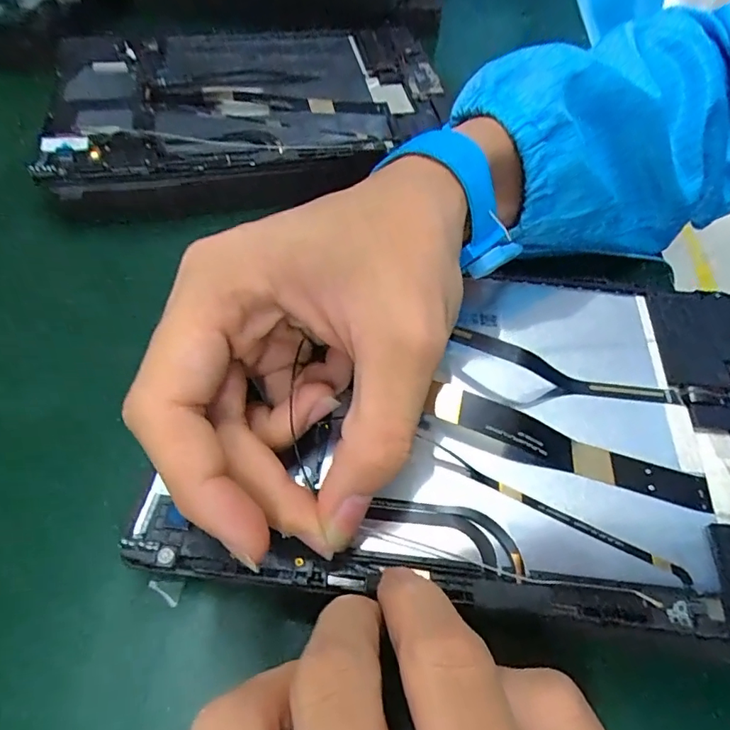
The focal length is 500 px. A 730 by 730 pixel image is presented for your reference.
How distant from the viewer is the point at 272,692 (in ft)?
0.360

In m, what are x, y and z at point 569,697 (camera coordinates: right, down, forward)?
(0.049, 0.079, 0.120)

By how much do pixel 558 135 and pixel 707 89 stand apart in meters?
0.110

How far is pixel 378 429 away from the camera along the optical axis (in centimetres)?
14.8

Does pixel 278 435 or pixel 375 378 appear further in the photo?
pixel 278 435

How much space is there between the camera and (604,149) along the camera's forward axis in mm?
232

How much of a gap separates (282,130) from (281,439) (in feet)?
0.680

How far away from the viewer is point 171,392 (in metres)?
0.130

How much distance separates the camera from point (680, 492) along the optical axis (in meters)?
0.185

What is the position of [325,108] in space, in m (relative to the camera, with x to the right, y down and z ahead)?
(-0.025, -0.160, 0.315)

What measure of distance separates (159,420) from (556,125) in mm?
188

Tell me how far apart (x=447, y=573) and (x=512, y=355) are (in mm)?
85

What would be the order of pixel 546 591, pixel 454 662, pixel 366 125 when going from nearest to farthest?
pixel 454 662 → pixel 546 591 → pixel 366 125

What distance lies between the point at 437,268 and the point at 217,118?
21.2cm

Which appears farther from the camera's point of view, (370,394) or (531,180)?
(531,180)

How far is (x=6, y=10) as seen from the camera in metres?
0.375

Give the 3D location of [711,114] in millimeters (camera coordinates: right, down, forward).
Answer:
(174, -125, 252)

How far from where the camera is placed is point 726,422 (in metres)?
0.199

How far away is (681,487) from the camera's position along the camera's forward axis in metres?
0.187

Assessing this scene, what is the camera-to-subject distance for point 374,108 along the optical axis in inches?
12.50

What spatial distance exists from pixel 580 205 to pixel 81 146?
0.258 m

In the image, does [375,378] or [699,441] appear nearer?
[375,378]

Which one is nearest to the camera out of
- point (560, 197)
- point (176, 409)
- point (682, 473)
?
point (176, 409)
